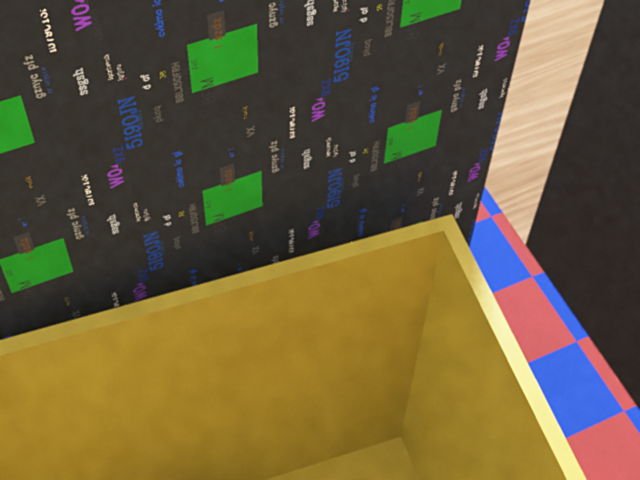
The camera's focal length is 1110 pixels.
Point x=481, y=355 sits 36.6 centimeters from the camera.
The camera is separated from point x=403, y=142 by 37.1 centimeters.
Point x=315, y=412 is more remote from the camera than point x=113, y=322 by 10.7 centimeters.
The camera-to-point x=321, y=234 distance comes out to 39.5 centimeters.
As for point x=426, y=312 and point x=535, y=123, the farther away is point x=535, y=123.
